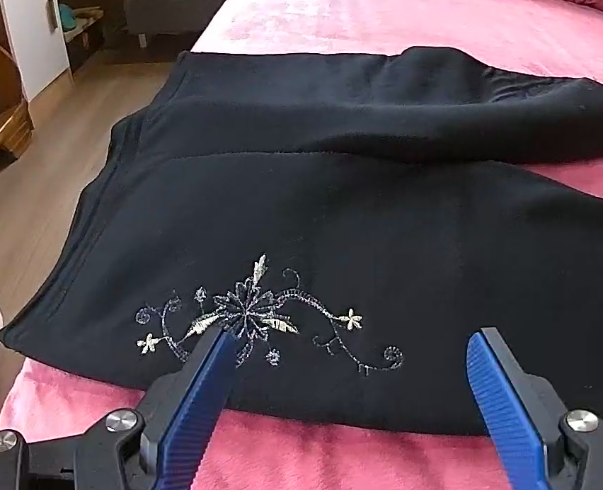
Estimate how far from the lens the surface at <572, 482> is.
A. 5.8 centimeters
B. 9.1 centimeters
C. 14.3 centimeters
A
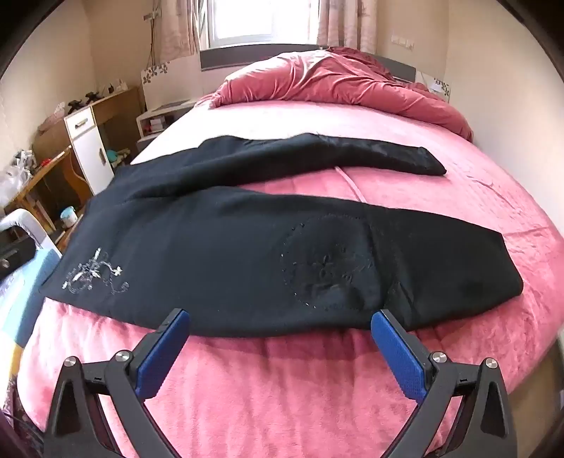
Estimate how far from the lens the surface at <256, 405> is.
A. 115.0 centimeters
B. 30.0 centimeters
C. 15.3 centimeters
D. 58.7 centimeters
C
